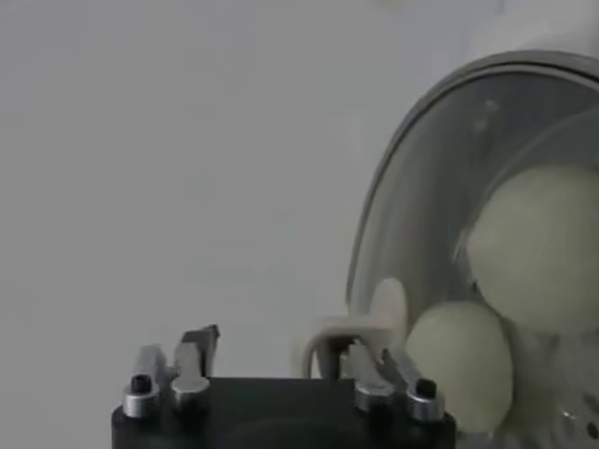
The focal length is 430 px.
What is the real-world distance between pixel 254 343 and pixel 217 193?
6.89 inches

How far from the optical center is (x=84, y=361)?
45.8 centimetres

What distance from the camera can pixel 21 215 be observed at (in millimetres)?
449

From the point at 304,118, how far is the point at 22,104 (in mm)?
312

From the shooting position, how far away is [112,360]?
0.463 metres

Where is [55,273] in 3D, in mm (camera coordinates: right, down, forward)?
(-272, 55, 454)

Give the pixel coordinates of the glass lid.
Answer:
(411,185)

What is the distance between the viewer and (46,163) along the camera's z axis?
0.453 m

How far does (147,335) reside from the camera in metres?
0.470

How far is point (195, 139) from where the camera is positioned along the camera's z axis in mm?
478

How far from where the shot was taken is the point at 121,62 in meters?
0.460

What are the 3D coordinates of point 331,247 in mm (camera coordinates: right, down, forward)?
(35, 26, 501)

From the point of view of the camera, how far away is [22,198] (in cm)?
44.9

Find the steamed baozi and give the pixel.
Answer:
[558, 248]

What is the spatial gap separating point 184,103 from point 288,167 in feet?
0.448

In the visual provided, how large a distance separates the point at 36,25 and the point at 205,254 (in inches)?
12.18
